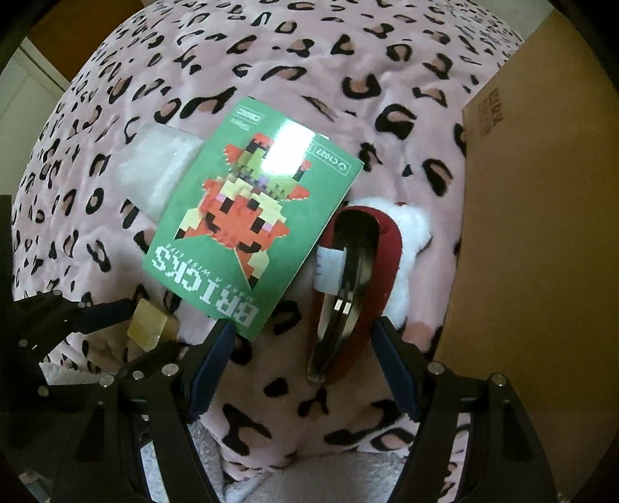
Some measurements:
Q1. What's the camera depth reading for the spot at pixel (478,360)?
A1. The spot at pixel (478,360) is at a depth of 0.097m.

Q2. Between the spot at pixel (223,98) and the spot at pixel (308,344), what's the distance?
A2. The straight-line distance between the spot at pixel (223,98) and the spot at pixel (308,344) is 0.206m.

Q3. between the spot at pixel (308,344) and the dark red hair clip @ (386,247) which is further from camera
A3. Out of the spot at pixel (308,344) and the dark red hair clip @ (386,247), the one further from the camera is the spot at pixel (308,344).

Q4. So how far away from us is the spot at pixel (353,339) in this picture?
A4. As far as I can tell, the spot at pixel (353,339) is 0.116m from the camera.

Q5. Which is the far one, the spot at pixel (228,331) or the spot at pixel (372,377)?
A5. Between the spot at pixel (228,331) and the spot at pixel (372,377), the greater distance from the camera belongs to the spot at pixel (372,377).

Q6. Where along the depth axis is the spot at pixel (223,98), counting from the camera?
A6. The distance between the lens and the spot at pixel (223,98) is 0.164m.

